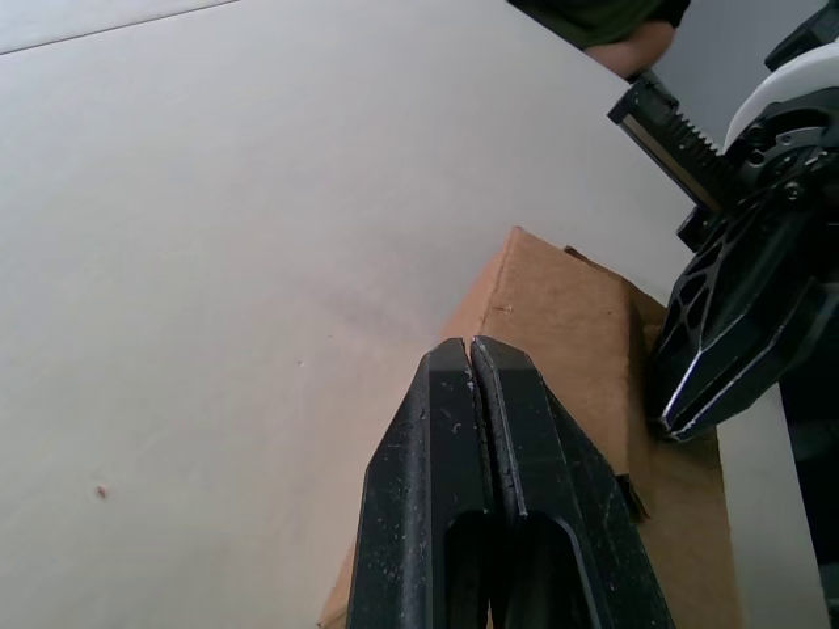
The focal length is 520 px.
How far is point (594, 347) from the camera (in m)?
0.12
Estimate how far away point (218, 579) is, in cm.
11.8
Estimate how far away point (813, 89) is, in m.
0.14
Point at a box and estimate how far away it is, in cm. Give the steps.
Location: (586, 326)
Edges: (498, 254), (729, 540)
Size in the image = sqrt((729 - 498)**2 + (540 - 254)**2) = 368 px
True size ~ 8.1 cm
Distance = focal length * true size / size in the image = 520 * 8.1 / 368 = 11.4 cm
